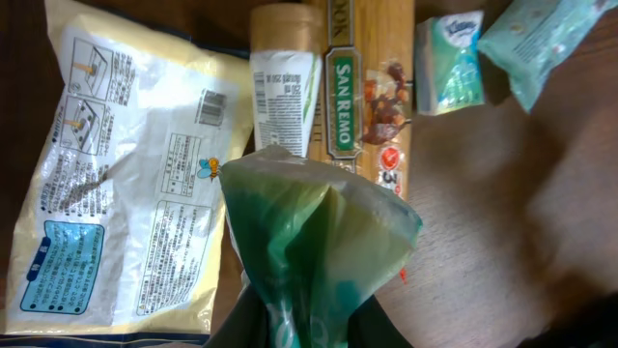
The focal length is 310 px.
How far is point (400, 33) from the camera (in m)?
0.230
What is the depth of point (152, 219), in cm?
21.1
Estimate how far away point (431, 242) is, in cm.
31.3
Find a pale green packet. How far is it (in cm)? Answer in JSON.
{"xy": [537, 33], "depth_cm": 25.7}
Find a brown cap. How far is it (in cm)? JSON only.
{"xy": [286, 23], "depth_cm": 19.2}
